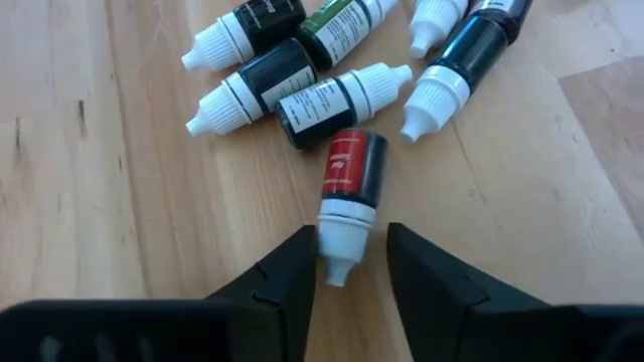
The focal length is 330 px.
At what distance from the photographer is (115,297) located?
11.2 cm

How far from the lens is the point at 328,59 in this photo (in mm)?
114

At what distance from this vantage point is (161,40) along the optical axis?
136mm

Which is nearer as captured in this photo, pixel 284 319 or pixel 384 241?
pixel 284 319

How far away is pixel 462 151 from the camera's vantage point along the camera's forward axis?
0.384ft

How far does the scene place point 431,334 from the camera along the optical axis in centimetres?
7.2

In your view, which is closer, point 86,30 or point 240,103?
point 240,103

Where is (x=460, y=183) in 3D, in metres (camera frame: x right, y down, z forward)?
(0.048, 0.000, 0.114)

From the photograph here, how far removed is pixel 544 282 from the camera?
105mm

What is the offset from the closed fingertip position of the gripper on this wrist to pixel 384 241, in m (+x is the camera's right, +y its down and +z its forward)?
(0.011, 0.001, 0.002)

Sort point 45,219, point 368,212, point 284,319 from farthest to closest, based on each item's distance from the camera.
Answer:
point 45,219 → point 368,212 → point 284,319

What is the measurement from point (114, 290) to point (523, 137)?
6.11 inches

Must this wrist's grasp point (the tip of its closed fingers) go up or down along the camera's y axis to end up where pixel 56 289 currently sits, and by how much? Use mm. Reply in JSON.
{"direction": "down", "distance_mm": 18}

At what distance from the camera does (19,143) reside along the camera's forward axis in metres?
0.129

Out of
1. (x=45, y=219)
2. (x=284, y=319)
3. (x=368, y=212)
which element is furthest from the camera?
(x=45, y=219)

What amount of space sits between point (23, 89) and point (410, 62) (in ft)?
0.521

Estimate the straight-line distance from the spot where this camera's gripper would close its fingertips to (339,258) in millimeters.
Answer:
13

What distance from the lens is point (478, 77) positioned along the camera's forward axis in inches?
4.24

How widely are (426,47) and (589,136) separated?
66 millimetres

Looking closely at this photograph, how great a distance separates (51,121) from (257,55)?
8.8cm

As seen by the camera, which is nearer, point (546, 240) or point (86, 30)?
point (546, 240)

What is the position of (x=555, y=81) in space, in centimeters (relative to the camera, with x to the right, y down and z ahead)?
(8.7, -3.8, 12.1)

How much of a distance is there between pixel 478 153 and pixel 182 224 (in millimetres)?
109

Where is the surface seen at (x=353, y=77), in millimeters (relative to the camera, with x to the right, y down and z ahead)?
(10, -35, 107)

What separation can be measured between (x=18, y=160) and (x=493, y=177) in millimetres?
180

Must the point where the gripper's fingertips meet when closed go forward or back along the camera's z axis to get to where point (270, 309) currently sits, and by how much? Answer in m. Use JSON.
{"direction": "back", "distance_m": 0.054}

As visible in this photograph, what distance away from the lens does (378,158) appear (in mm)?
101
